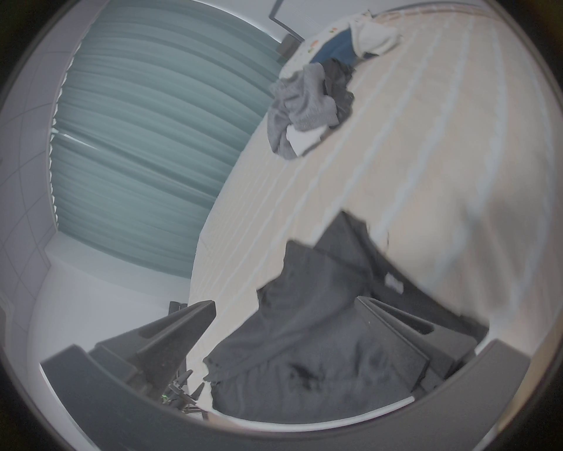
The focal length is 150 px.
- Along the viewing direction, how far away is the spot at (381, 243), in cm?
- Around 14.9cm.
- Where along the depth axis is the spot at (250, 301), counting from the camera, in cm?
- Around 31.3cm.
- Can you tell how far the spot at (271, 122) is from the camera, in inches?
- Around 14.3in.
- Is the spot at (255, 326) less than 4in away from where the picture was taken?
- No.
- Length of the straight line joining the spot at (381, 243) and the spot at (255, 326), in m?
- Around 0.267m.
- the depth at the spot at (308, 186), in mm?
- Around 288mm.
